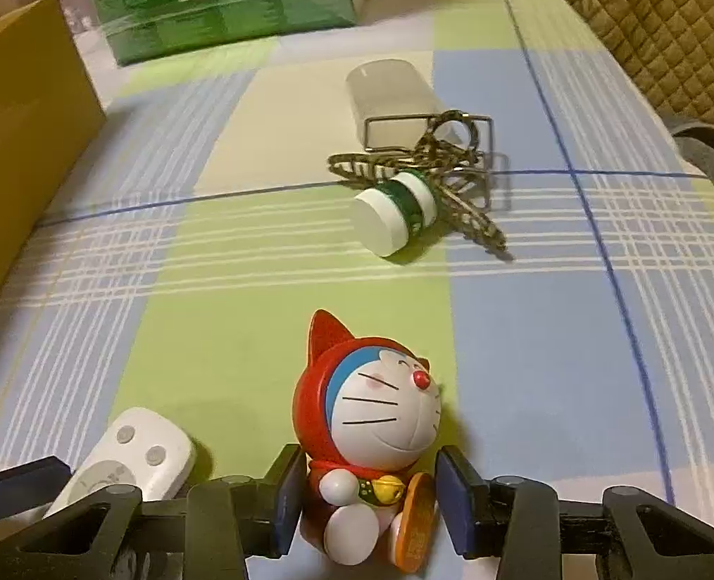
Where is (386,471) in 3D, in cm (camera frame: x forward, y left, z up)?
(12.8, -0.8, -4.6)

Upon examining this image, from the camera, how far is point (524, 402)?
0.618 ft

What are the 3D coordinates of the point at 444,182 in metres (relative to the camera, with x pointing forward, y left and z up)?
(0.256, -0.043, 0.053)

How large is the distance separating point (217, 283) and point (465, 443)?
144 millimetres

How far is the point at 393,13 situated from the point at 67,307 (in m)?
0.404

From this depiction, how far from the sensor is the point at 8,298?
277 mm

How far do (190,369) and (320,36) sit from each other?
35.5 cm

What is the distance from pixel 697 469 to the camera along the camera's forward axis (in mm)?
155

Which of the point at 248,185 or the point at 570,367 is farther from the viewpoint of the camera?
the point at 248,185

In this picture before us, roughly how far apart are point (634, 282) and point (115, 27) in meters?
0.522

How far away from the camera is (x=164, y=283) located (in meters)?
0.261

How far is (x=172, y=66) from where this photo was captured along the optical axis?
0.466m

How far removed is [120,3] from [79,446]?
445 mm

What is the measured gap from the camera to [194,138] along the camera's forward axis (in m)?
0.358

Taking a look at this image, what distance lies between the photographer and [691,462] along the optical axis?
158mm

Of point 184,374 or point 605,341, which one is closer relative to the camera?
point 605,341

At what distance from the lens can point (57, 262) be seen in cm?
29.1

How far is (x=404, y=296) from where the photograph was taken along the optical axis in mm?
232

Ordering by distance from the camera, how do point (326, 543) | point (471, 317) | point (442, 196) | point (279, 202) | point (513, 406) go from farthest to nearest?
point (279, 202) > point (442, 196) > point (471, 317) > point (513, 406) > point (326, 543)

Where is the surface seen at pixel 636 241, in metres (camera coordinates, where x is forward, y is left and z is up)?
(0.235, -0.138, 0.026)

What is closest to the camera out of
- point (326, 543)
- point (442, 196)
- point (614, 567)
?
point (614, 567)

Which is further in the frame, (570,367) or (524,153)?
(524,153)
